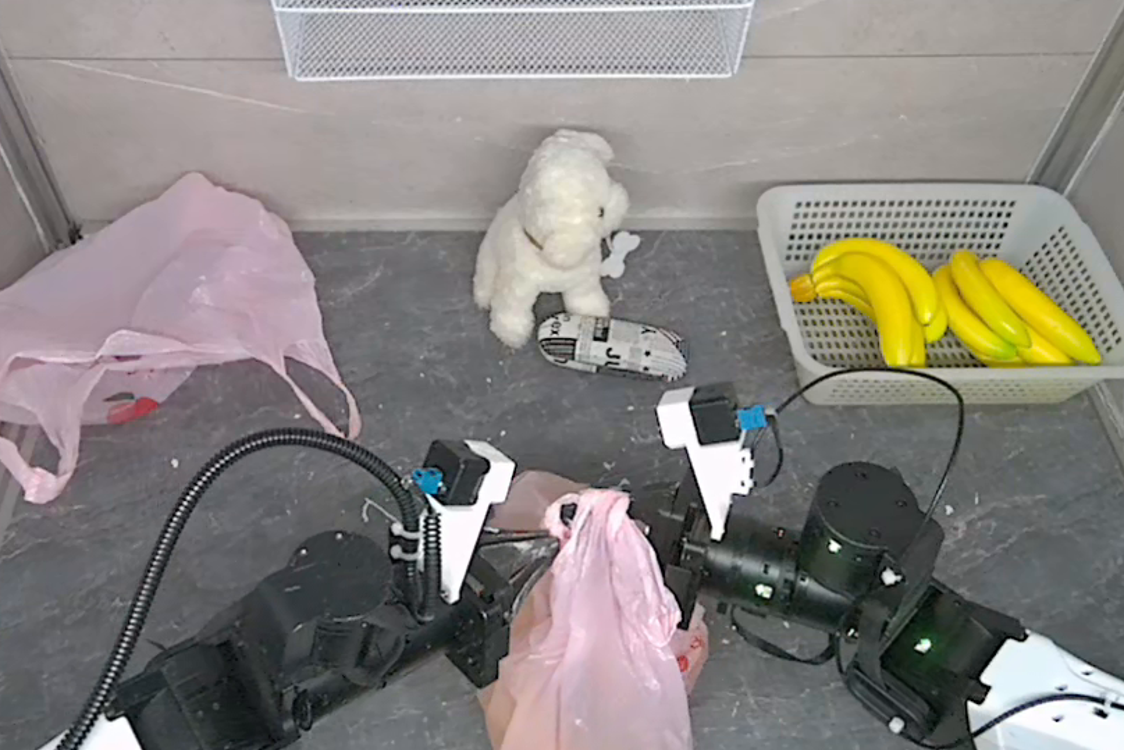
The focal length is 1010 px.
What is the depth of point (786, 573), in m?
0.630
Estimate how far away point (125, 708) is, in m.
0.526
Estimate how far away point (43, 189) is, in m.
1.199
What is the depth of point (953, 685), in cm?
56.7
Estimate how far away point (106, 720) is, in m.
0.520
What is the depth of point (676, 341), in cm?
108.6
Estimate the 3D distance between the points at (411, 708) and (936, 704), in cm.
45.1
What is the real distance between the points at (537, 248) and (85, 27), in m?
0.529
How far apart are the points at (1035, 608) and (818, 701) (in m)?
0.232
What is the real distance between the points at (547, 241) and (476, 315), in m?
0.179
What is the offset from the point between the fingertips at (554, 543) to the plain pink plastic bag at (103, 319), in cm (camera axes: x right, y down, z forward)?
-43.6, -15.2, 32.9
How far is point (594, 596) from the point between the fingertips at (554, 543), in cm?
5.0
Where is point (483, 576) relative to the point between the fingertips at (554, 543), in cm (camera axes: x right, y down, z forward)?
-4.8, 0.3, -7.8
